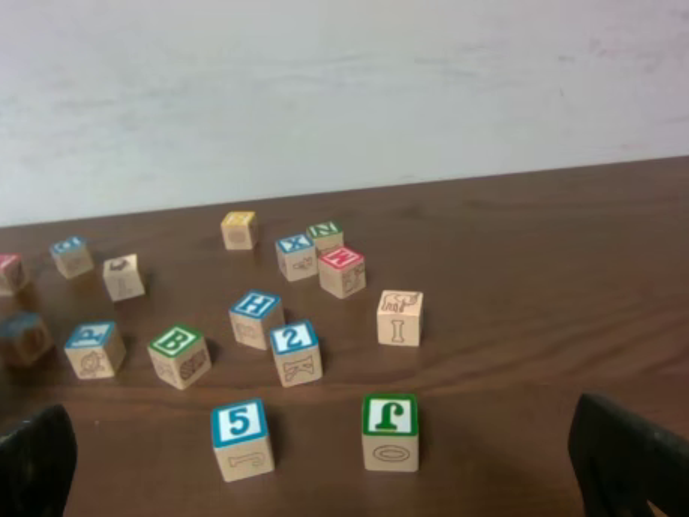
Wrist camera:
* **object width the green block at (x=389, y=411) (millimeters):** 30
* **measured depth of the green block at (x=389, y=411) (millimeters):** 272
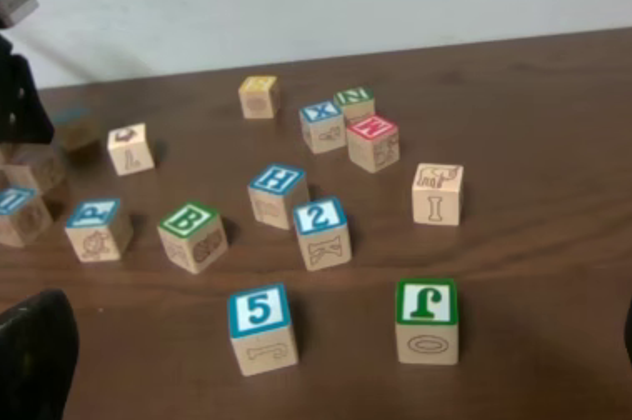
* **measured depth of the green block at (x=426, y=297) (millimeters):** 272
